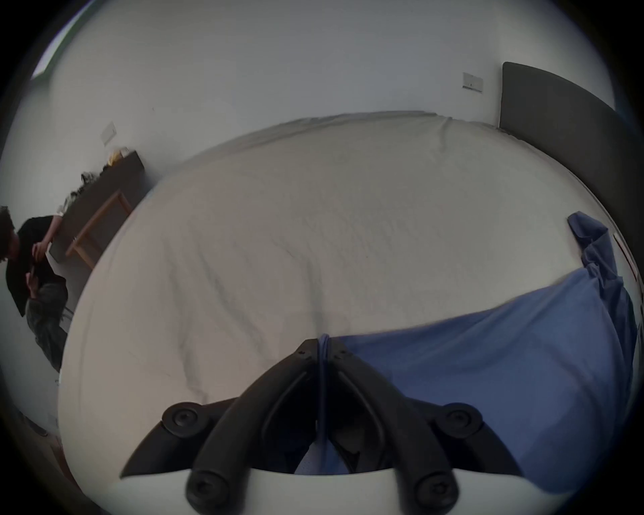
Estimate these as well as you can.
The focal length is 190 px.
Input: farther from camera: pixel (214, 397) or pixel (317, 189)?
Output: pixel (317, 189)
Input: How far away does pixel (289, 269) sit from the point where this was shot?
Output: ~176 millimeters
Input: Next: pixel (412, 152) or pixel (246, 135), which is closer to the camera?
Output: pixel (412, 152)
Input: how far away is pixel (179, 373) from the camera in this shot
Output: ~120 millimeters
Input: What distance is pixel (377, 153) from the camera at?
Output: ~318 millimeters
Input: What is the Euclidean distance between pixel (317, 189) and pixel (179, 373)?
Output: ~275 millimeters
